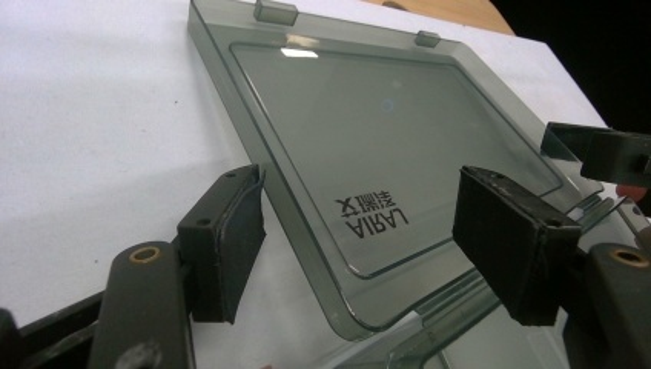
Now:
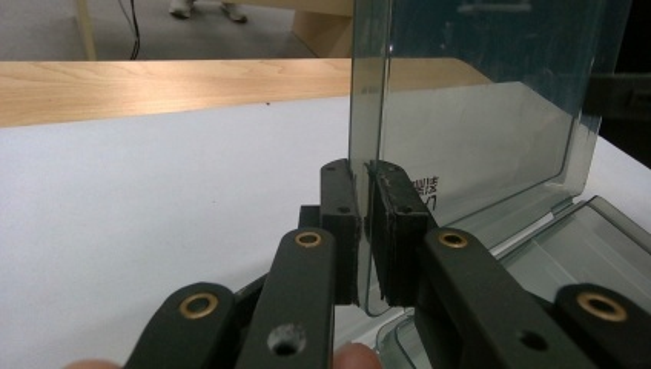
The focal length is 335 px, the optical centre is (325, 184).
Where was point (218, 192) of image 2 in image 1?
[185, 91]
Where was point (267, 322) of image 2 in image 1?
on the gripper
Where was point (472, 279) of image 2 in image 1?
on the gripper
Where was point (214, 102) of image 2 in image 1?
out of view
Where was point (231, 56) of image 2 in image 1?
out of view
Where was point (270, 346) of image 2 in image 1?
on the gripper
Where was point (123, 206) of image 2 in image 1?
[23, 78]
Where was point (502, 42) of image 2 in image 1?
out of view
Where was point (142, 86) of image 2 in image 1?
out of view
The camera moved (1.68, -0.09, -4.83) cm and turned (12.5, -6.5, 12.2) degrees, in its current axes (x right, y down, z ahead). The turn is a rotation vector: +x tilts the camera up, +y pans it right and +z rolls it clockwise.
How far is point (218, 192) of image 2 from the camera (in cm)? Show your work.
In image 1: (185, 91)
Lens distortion: small
With the camera's turn undone = (185, 91) rotated by (-12.5, 6.5, -12.2) degrees = (223, 193)
Disparity in x = 223 - 218 = 5 px, too small to triangulate
Estimated depth ≈ 17.8 cm
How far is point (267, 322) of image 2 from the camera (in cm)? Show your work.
In image 1: it moves with the camera, so can't triangulate
Estimated depth ≈ 5.3 cm
